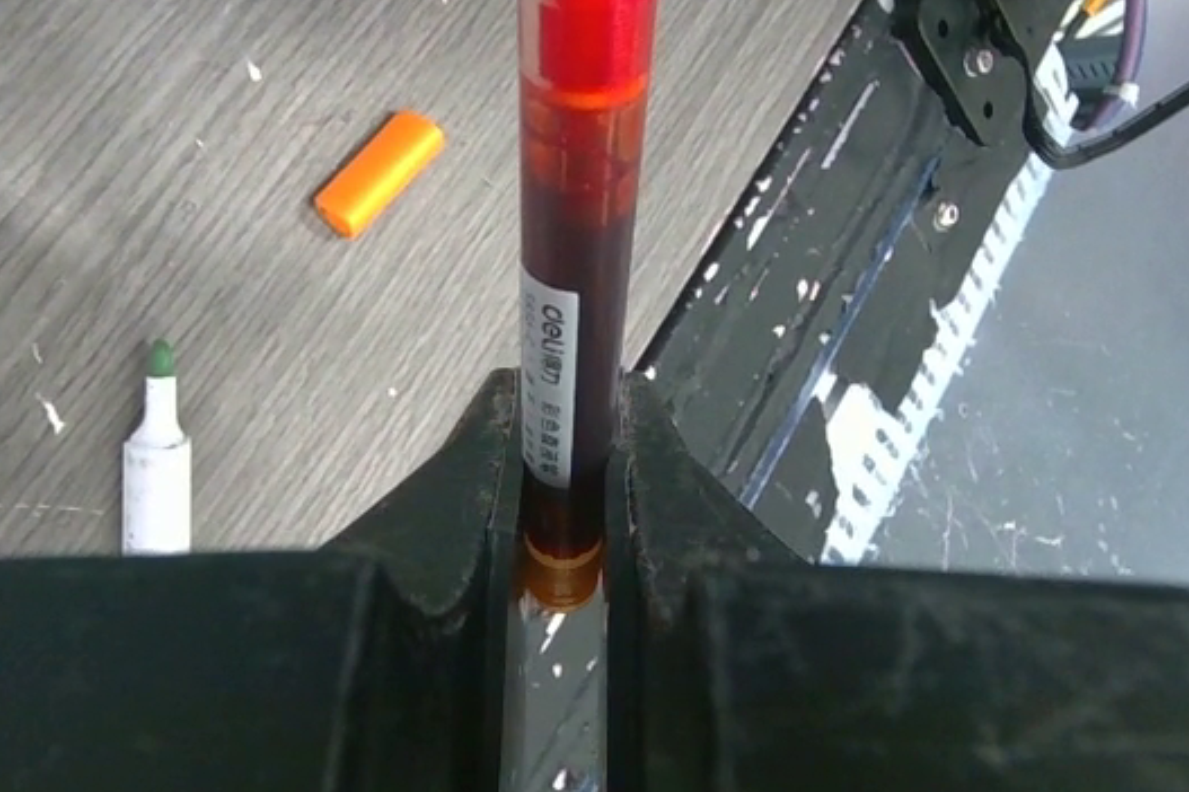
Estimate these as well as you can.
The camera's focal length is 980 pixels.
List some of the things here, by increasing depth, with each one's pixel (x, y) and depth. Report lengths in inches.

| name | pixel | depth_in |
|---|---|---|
| white marker | [156, 470] | 7.5 |
| orange marker cap | [407, 143] | 8.5 |

